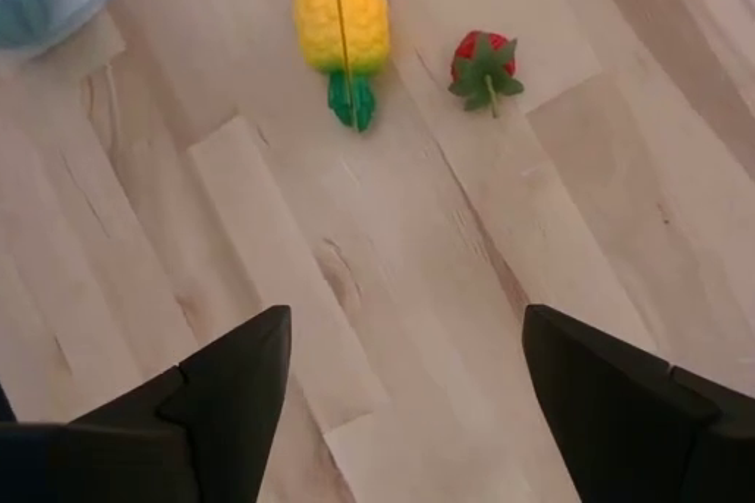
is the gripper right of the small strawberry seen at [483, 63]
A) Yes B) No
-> B)
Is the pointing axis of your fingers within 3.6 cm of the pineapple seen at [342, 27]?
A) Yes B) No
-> B)
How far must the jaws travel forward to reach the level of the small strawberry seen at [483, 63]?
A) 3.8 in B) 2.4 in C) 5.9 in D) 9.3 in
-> C)
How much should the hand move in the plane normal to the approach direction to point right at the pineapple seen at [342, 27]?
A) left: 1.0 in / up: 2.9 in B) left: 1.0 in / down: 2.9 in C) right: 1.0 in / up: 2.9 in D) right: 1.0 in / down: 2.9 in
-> A)
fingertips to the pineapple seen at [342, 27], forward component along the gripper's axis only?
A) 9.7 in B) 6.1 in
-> B)
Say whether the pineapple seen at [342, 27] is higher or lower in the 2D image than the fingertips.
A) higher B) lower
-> A)
